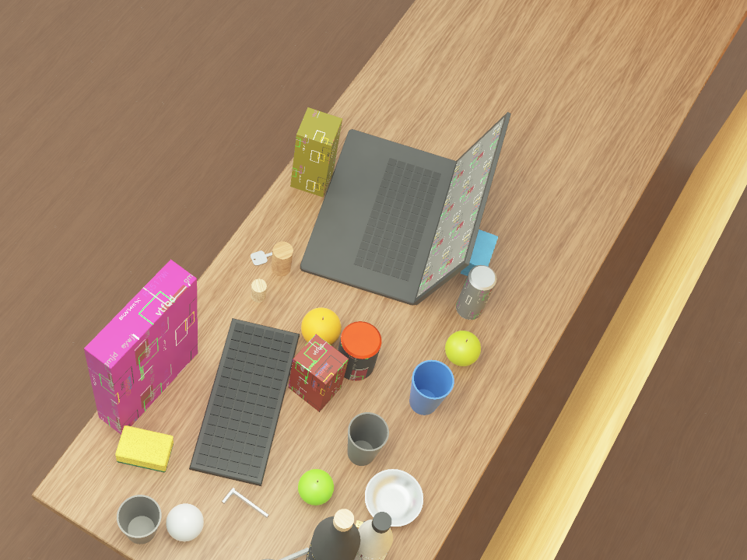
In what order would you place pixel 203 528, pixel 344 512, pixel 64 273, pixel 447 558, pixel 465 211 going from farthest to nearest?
pixel 64 273
pixel 447 558
pixel 465 211
pixel 203 528
pixel 344 512

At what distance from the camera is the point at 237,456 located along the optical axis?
2095mm

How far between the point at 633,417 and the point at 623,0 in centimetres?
106.4

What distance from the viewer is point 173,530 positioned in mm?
1987

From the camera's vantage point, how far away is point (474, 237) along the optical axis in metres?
2.133

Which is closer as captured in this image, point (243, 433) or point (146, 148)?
point (243, 433)

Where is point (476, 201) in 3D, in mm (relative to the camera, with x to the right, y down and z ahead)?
(191, -145, 2201)

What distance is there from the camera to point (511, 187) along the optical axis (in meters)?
2.454

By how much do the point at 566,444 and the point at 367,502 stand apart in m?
0.424

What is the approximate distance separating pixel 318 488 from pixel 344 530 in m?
0.274

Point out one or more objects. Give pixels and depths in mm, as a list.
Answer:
- keyboard [245,402]: 2147 mm
- bottle [335,538]: 1820 mm

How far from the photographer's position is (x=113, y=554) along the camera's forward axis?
2.752 meters

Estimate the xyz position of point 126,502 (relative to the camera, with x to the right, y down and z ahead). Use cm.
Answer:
(-41.1, 37.0, 197.4)

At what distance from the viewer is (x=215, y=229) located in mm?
3183

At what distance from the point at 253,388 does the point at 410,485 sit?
1.095 feet

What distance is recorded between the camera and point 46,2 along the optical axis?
3.463 meters

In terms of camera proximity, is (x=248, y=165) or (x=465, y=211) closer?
(x=465, y=211)

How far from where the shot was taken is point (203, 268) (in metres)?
3.125
